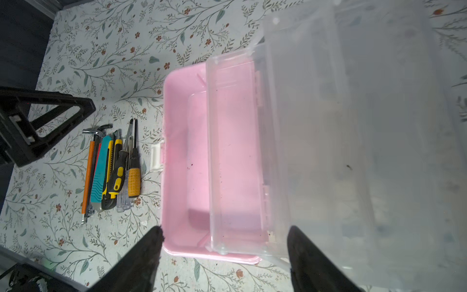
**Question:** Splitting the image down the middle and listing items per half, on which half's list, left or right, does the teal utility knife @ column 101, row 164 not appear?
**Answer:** right

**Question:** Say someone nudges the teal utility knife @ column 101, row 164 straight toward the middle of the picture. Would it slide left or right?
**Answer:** right

